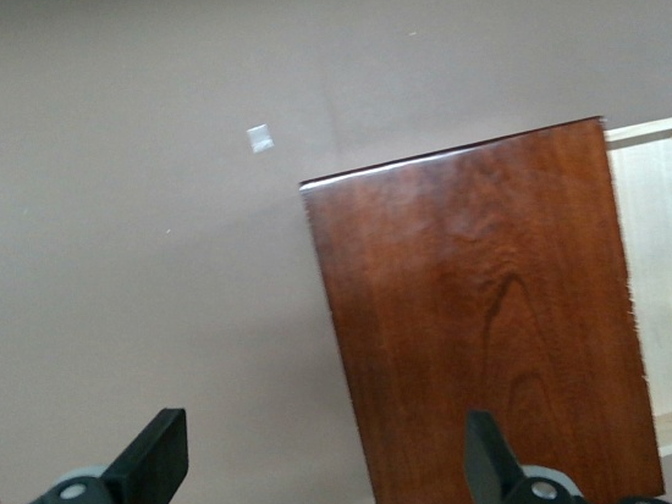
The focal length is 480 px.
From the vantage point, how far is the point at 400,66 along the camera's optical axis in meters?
0.575

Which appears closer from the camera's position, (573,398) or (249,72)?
(573,398)

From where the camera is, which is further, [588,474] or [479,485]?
[588,474]

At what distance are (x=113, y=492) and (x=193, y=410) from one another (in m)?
0.557

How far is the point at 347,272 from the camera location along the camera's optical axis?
1.297 ft

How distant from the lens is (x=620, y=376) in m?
0.398

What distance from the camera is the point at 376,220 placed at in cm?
39.0

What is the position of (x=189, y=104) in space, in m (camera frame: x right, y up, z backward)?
(-0.181, 0.184, -0.590)

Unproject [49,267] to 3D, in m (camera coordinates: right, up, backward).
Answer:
(-0.368, -0.020, -0.622)

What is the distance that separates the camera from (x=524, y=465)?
1.347ft

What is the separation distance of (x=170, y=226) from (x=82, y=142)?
0.150 meters

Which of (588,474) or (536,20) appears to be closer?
(588,474)

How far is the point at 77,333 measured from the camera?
63.1 centimetres

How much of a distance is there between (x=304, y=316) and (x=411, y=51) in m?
0.358

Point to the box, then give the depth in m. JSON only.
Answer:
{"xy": [486, 311], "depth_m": 0.395}

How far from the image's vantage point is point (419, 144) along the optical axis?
585 millimetres

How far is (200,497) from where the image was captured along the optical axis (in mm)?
650

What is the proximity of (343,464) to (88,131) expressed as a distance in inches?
21.37
